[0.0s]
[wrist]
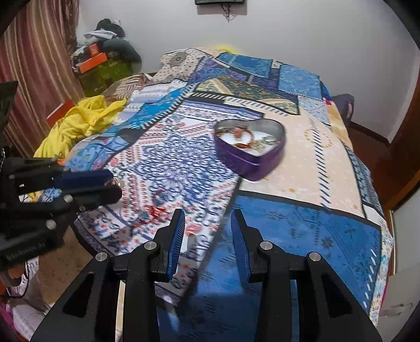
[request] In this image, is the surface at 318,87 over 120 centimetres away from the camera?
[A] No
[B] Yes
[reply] A
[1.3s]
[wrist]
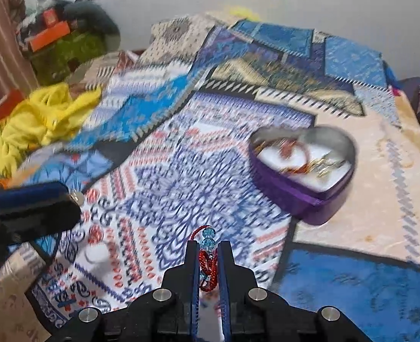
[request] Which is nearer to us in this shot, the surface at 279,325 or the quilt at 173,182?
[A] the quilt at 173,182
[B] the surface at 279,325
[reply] B
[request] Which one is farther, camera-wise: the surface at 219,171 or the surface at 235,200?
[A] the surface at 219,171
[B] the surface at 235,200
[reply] A
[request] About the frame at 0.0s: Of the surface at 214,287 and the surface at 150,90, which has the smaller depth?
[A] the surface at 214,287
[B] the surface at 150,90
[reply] A
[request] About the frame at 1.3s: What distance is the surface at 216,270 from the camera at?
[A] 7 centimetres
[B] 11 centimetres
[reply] B
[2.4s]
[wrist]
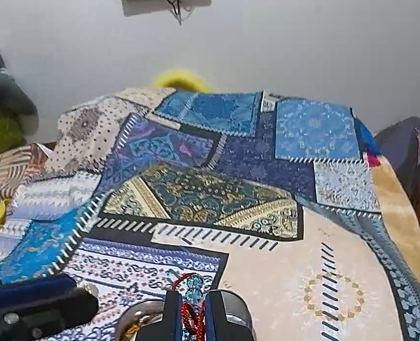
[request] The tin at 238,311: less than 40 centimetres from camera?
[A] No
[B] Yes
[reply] B
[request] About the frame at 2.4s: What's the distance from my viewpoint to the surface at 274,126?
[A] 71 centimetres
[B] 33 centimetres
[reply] A
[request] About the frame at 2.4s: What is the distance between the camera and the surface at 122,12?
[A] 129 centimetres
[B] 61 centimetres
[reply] A
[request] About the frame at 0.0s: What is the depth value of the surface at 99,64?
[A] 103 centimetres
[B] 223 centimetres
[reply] A
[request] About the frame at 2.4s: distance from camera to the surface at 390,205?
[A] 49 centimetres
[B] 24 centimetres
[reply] A
